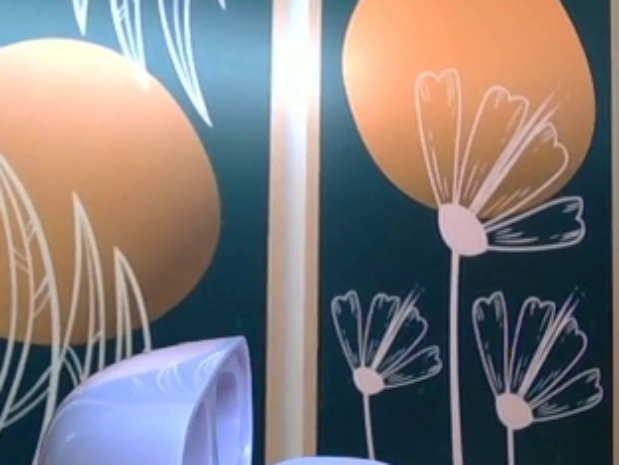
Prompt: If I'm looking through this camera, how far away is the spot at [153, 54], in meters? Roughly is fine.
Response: 0.62 m.

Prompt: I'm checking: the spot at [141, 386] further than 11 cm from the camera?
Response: No.

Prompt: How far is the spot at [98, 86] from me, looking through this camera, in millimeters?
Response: 604 mm.

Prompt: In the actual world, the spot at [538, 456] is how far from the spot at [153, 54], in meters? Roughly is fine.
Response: 0.49 m.

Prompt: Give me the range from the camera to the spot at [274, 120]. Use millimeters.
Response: 652 mm.

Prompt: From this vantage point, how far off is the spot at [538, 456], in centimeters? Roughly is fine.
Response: 71 cm.

